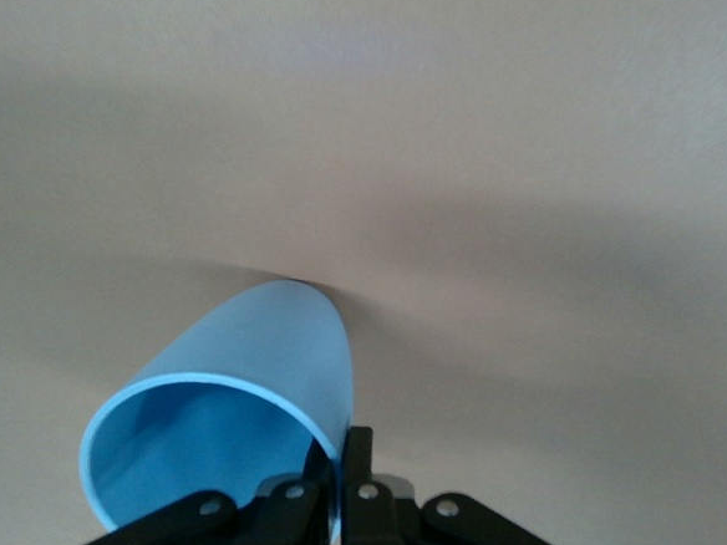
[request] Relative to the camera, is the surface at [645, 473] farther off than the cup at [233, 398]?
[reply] Yes.
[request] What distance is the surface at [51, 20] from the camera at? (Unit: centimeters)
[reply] It's 19.8cm away.
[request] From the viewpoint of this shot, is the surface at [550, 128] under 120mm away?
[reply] No.
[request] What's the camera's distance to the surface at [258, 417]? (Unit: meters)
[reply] The depth is 0.212m.
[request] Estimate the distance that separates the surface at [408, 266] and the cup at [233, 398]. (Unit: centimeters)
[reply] 9.8cm or so.
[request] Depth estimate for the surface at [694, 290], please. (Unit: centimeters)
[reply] Depth: 21.4cm.
